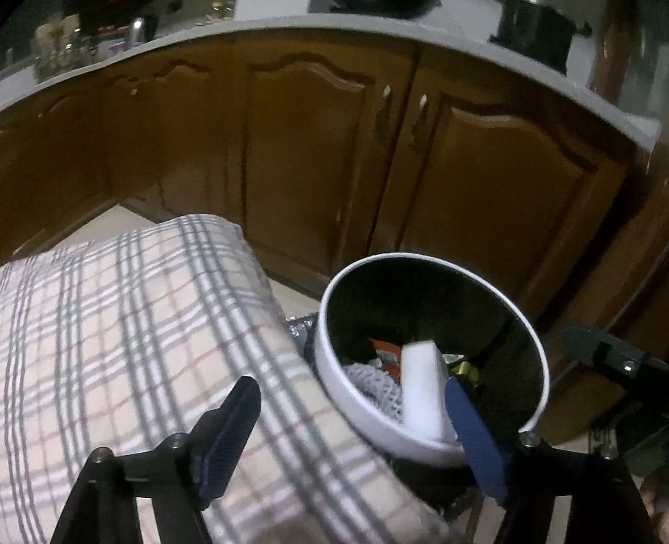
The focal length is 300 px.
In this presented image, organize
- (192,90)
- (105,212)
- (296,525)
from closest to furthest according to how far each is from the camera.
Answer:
(296,525) → (192,90) → (105,212)

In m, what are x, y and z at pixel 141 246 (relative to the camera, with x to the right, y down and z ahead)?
(-0.194, -0.029, 0.260)

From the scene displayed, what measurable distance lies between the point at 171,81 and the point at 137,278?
73.6cm

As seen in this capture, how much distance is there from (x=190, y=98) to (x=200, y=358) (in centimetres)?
73.9

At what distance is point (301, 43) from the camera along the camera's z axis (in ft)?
1.513

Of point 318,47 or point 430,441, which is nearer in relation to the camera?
point 430,441

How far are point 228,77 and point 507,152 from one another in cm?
60.6

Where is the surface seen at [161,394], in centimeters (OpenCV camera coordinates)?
(-13.4, 8.9, 18.9)

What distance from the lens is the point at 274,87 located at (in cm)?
54.1

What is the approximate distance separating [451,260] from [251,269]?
413 millimetres

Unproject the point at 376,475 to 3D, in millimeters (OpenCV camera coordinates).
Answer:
(24, 121, 150)

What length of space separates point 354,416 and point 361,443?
0.064ft

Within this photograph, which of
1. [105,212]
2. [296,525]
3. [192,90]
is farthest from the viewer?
[105,212]

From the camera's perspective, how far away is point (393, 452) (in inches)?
6.86

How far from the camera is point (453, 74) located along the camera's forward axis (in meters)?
0.385

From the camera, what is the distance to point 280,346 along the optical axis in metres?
0.231

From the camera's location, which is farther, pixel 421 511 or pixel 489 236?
pixel 489 236

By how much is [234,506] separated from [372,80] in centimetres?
58.8

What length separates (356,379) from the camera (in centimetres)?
22.6

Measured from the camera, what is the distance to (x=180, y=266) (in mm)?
250

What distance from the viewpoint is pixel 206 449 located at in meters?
0.066

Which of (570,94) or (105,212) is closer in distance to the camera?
(570,94)

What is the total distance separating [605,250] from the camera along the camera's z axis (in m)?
0.380
